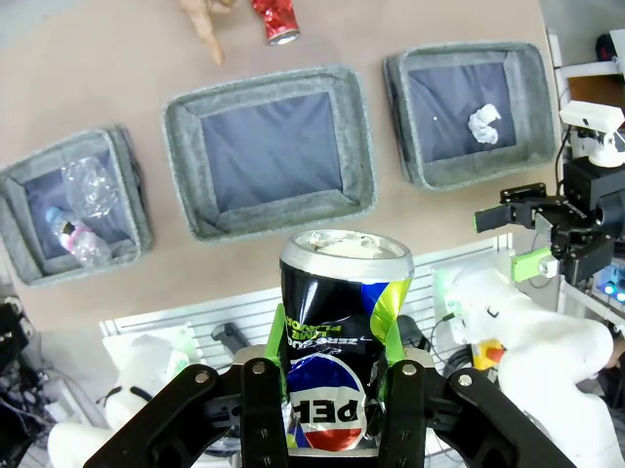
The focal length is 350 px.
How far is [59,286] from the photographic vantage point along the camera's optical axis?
1.871 feet

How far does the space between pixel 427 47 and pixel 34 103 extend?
0.677m

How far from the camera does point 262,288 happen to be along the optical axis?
619 mm

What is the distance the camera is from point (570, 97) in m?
1.445

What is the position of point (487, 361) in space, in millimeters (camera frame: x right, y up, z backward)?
(452, -323, -824)

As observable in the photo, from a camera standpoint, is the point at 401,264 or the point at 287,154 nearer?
the point at 401,264

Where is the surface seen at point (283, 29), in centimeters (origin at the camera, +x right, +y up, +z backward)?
(-4.8, 30.7, -45.7)

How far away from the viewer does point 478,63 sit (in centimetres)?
53.6

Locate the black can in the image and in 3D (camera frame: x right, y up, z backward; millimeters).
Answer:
(344,342), at (10, -36, -121)

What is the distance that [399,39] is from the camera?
1.701ft

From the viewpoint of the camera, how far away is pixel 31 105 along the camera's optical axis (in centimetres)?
46.7

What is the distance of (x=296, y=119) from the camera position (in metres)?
0.538

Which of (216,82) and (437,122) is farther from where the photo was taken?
(437,122)

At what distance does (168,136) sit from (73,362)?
1807 millimetres

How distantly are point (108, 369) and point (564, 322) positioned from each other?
78.13 inches

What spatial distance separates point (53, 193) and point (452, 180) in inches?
27.59

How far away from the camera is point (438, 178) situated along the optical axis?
57.1 cm

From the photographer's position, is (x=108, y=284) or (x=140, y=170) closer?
(x=140, y=170)
